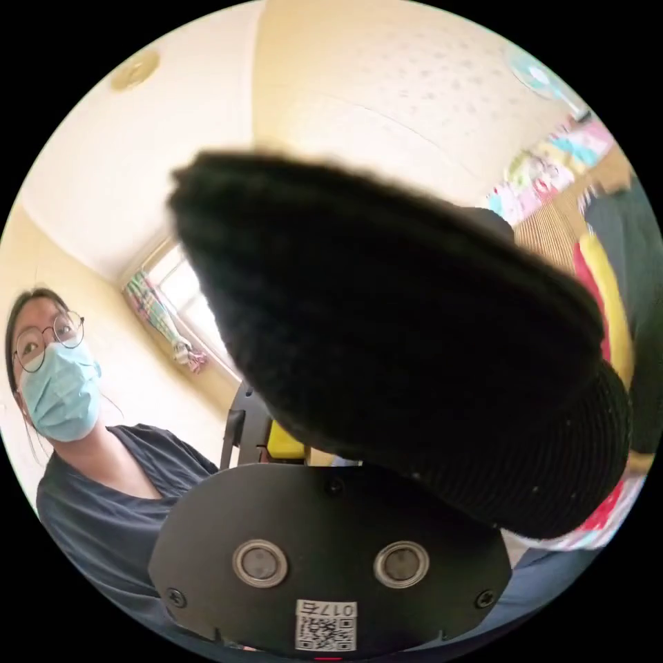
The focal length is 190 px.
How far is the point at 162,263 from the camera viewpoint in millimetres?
1927

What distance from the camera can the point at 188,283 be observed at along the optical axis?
217.7 centimetres

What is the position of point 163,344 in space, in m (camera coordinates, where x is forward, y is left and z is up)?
(1.684, 1.851, -0.081)

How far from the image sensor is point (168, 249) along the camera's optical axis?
1.885 m

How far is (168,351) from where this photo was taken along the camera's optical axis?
1694 mm

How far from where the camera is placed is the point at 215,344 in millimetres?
2075

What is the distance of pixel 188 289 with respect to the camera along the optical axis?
7.107 feet

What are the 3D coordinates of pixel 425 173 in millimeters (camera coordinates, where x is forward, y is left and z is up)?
(1243, -849, 1464)

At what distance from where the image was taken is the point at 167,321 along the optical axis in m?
1.625

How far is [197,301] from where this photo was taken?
7.080ft

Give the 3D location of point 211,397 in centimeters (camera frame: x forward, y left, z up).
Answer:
(177.1, 125.0, -62.9)

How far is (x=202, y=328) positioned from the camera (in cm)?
209.8
